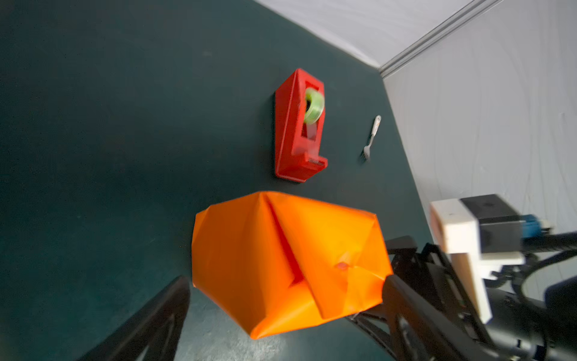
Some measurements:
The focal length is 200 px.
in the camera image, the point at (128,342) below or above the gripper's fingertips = Below
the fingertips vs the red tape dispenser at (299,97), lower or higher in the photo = Lower
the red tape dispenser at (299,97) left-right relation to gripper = Right
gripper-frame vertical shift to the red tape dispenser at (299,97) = 0.050 m up
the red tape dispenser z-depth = 0.298 m
